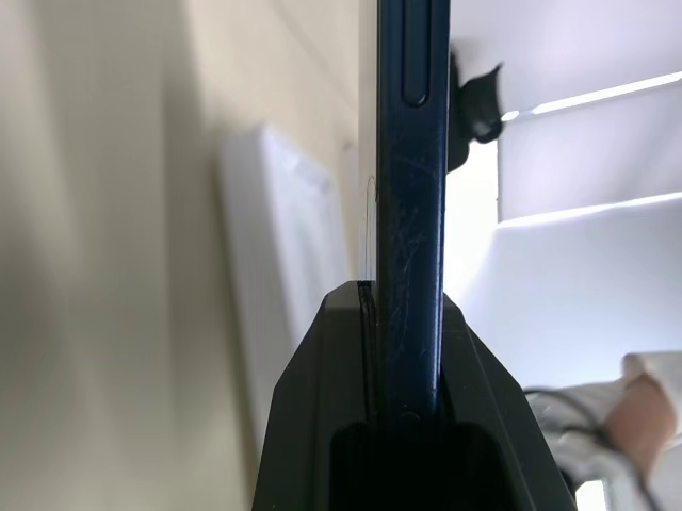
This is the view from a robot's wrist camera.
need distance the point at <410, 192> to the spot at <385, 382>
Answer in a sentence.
The distance of the point at <410, 192> from the spot at <385, 382> is about 2.8 centimeters.
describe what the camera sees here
A black gripper holds a slim dark blue object with scratches, with a blurry beige surface and a white block-like item on the left, and white panels and part of a person on the right.
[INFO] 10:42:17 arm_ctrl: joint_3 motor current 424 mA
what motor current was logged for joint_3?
424 mA
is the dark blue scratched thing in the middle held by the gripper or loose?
held in the gripper
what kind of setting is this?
It looks like a bright indoor space with white panels and a plain beige surface.
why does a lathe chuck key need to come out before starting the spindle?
If left in, it can be flung out at high speed and hurt someone.
